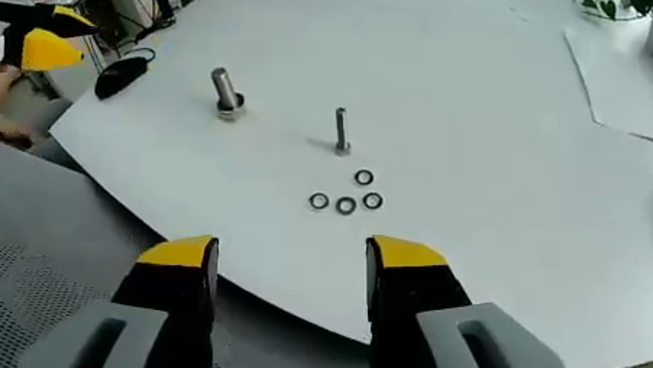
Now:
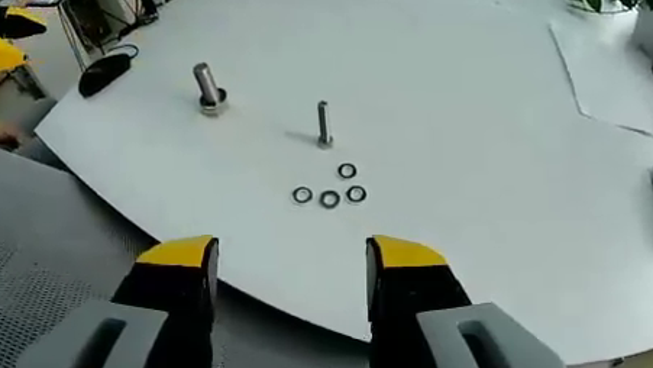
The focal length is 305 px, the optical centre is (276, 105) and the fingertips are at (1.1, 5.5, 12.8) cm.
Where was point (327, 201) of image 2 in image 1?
[343, 207]
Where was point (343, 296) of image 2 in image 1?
[345, 297]
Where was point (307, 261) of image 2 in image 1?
[320, 266]
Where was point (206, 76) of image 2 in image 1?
[224, 80]
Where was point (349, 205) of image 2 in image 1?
[365, 211]
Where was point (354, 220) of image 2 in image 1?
[368, 227]
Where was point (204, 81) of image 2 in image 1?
[222, 86]
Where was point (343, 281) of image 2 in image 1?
[346, 284]
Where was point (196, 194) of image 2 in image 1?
[212, 199]
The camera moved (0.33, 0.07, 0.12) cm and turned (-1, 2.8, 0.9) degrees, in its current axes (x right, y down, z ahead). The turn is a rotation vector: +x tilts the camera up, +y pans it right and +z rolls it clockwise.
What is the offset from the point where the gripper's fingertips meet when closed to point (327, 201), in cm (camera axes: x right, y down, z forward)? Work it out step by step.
Match in image 1: (343, 207)
Lens distortion: small
With the camera's turn undone = (343, 207) rotated by (1, -2.8, -0.9) degrees = (329, 199)
Shift in x = 329 - 327 = 2 px, too small to triangulate
Depth ~ 27.3 cm
Right of the camera ~ 4.7 cm
Down from the camera ~ 9.0 cm
From the fingertips = (right, down, depth) - fingertips = (4.7, 9.0, 27.3) - (1.1, 5.5, 12.8) = (3.6, 3.5, 14.5) cm
If I closed now, would that point be between the fingertips? no
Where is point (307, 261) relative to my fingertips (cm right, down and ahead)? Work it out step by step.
Match in image 1: (320, 266)
Lens distortion: too large to triangulate
Depth ~ 23.5 cm
Right of the camera ~ 2.6 cm
Down from the camera ~ 13.3 cm
From the fingertips = (right, down, depth) - fingertips = (2.6, 13.3, 23.5) - (1.1, 5.5, 12.8) = (1.5, 7.8, 10.7) cm
If I closed now, would that point be between the fingertips? no
